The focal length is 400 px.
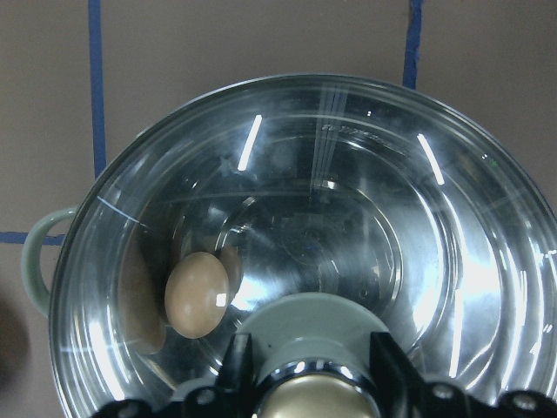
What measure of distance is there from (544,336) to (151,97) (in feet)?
0.988

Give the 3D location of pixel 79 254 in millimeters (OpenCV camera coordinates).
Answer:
(-97, 22, 195)

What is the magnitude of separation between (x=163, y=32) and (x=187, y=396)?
0.923 ft

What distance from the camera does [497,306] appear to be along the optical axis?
0.714 feet

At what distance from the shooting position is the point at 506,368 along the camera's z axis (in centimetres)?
21.1

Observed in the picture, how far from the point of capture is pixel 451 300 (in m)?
0.256

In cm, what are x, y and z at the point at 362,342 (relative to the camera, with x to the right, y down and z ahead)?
(3.0, 4.8, 14.6)

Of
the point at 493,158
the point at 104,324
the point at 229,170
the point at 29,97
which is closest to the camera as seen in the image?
the point at 493,158

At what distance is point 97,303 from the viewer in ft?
0.680

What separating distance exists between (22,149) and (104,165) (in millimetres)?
72

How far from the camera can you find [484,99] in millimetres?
301

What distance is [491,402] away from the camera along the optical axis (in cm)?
21.1

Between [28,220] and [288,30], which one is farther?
[28,220]

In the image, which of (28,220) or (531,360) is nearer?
(531,360)

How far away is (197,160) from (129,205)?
4.2cm

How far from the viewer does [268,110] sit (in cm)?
19.6

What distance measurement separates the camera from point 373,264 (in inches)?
11.15

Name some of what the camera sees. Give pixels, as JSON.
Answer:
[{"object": "glass", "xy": [197, 293]}]
